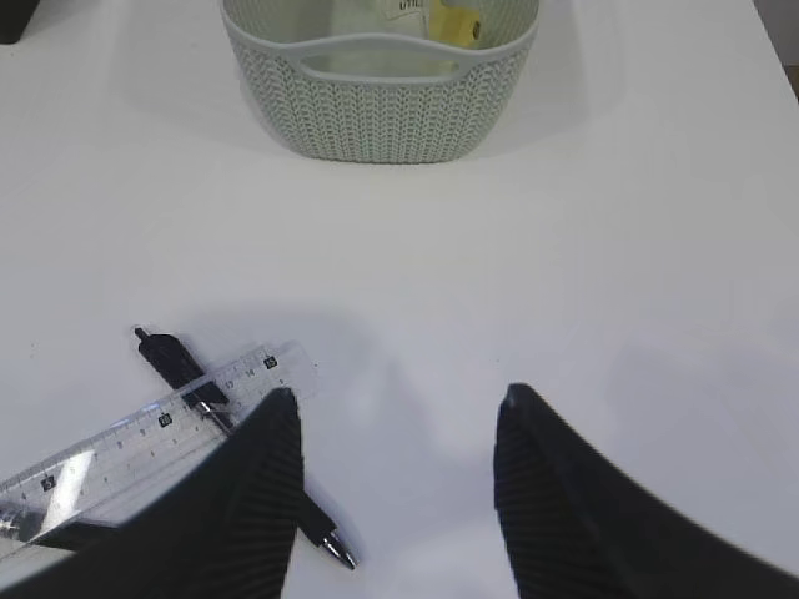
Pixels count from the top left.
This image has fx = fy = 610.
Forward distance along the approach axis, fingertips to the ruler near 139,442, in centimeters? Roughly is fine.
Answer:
11 cm
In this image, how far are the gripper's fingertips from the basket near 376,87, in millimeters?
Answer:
194 mm
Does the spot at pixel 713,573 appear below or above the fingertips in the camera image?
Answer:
below
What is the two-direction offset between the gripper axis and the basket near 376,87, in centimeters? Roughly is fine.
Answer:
left by 1 cm, then up by 4 cm
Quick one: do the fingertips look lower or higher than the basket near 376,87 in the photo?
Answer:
lower
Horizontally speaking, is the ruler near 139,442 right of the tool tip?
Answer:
nope
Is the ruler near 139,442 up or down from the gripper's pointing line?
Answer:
down
